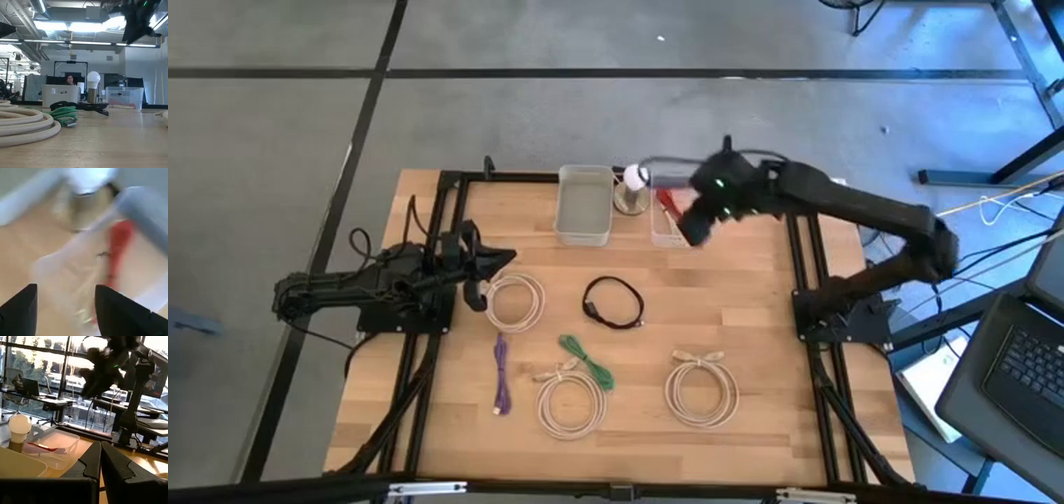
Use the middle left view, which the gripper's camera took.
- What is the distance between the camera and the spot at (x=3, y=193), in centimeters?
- 37.0 centimeters.
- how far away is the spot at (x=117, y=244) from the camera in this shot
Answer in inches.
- 13.8 inches.
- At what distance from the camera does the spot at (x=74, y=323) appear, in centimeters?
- 32.5 centimeters.
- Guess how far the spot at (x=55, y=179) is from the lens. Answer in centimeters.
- 35.5 centimeters.
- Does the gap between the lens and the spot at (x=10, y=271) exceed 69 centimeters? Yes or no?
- No.
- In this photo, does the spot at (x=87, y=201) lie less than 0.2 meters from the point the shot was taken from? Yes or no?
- No.
